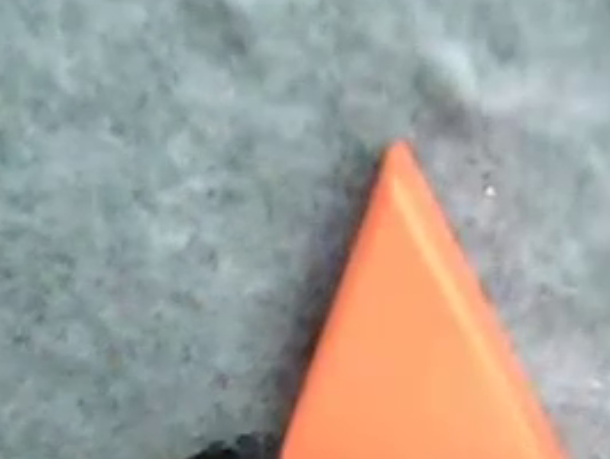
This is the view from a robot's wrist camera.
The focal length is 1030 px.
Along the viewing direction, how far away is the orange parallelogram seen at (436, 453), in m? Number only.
0.101
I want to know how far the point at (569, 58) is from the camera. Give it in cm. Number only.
9.2
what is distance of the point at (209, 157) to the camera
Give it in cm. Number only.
10.0
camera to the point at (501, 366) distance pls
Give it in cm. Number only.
9.9
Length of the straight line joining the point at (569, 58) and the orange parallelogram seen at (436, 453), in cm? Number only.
3.9
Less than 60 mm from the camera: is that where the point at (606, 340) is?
No
